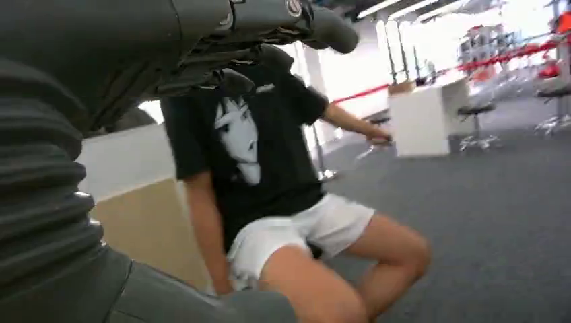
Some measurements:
Distance (the spot at pixel (239, 193), the spot at pixel (258, 182)) (cm) ... 4
Distance (the spot at pixel (231, 192), the spot at pixel (253, 169)) (cm) ... 5
range to the spot at pixel (231, 192) (cm) ... 49
